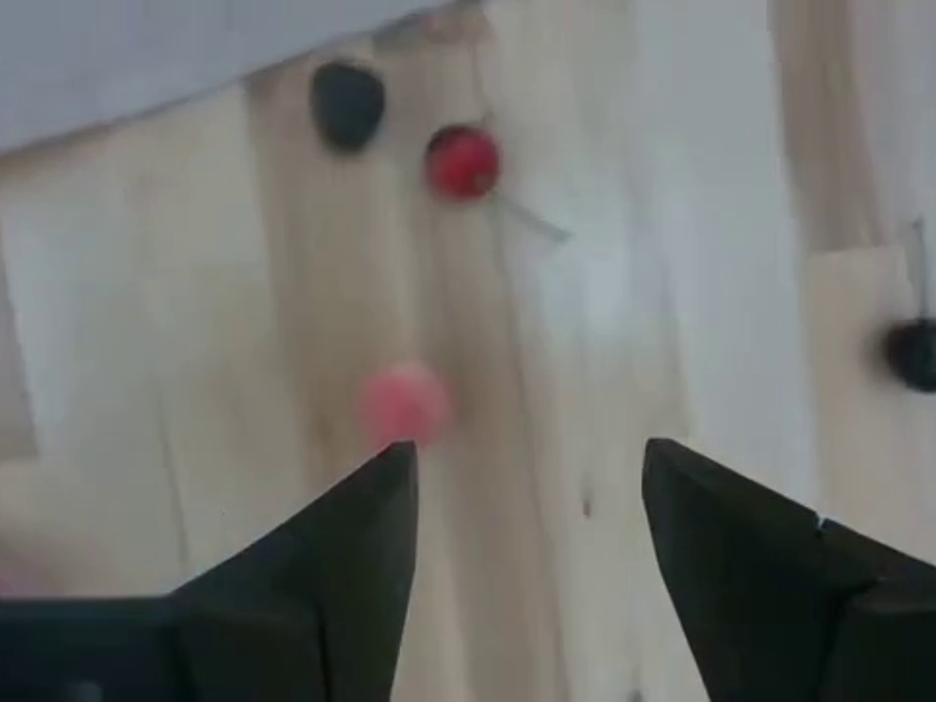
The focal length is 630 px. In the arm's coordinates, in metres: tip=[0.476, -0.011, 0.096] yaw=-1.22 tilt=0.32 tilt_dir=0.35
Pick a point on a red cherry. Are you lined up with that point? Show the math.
Red cherry: pixel (463, 153)
Going straight down, the gripper lands at: (503, 394)
Offset right in the picture: about -0.014 m
Offset up in the picture: about 0.076 m
Picture right, in the arm's axes = (cos(yaw), sin(yaw)) = (cos(-1.22), sin(-1.22)) = (0.344, -0.939)
Picture up, in the arm's axes = (-sin(yaw), cos(yaw)) = (0.939, 0.344)
Move = offset right * picture right + offset up * picture up = -0.014 * (0.344, -0.939) + 0.076 * (0.939, 0.344) = (0.067, 0.039) m
New position = tip + move = (0.476, -0.011) + (0.067, 0.039) = (0.543, 0.028) m
Distance to move = sqrt(0.067^2 + 0.039^2) = 0.078 m
Lined up (within 0.02 m)? 0.078 >= 0.02, so no
